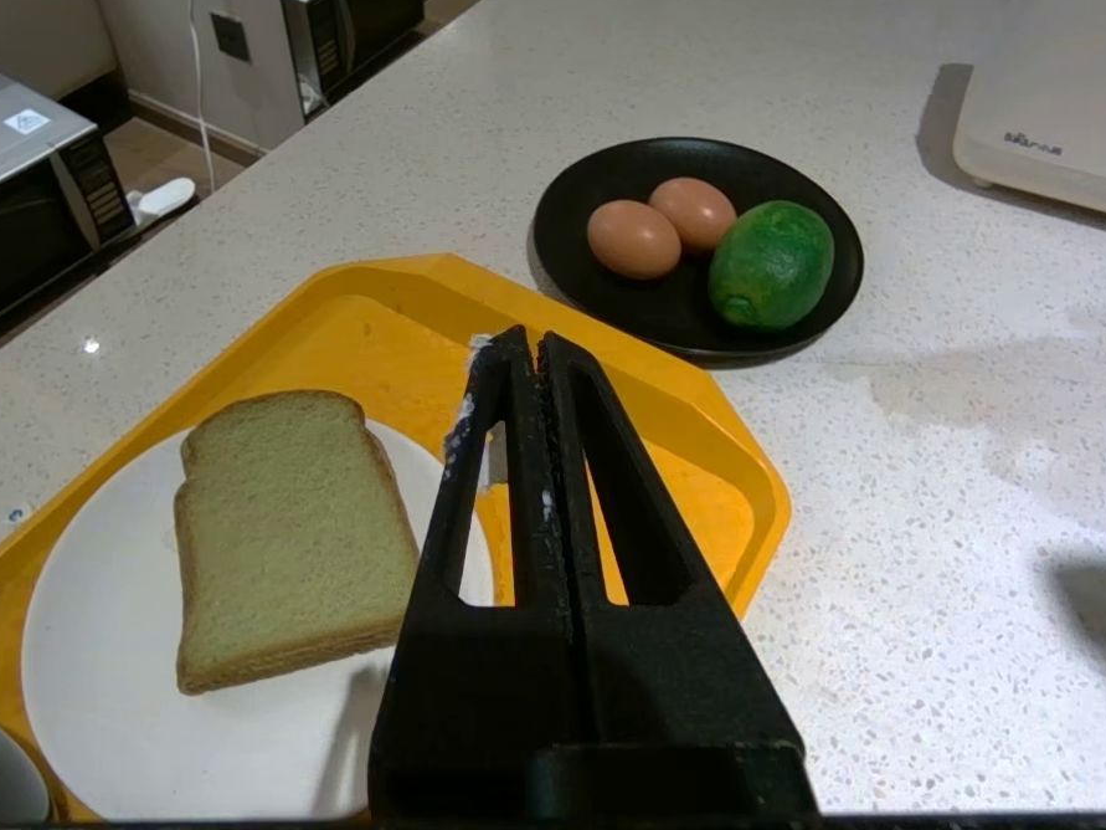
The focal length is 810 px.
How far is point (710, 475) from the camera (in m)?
0.422
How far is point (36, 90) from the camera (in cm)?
192.4
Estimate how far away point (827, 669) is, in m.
0.364
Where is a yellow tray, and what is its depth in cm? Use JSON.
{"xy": [366, 334], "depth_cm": 48.6}
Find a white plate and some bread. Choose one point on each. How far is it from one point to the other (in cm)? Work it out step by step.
White plate: pixel (251, 751), depth ~ 33.1 cm
Bread: pixel (294, 539), depth ~ 37.2 cm
Offset in the image plane ~ 8.0 cm
Depth offset = 37.2 - 33.1 = 4.1 cm
Total distance = sqrt(offset in the image plane**2 + depth offset**2) = sqrt(8.0**2 + 4.1**2) = 9.0 cm
